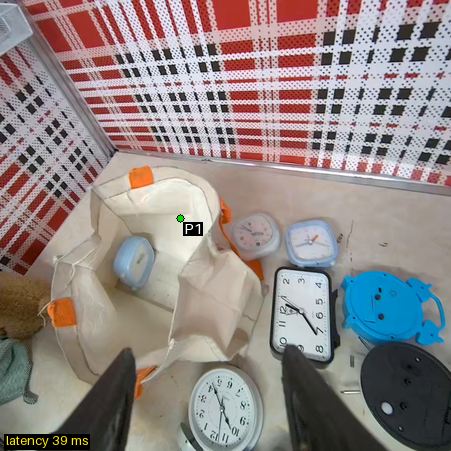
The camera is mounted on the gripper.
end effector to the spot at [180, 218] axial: 16 inches
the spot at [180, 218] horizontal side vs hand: Left
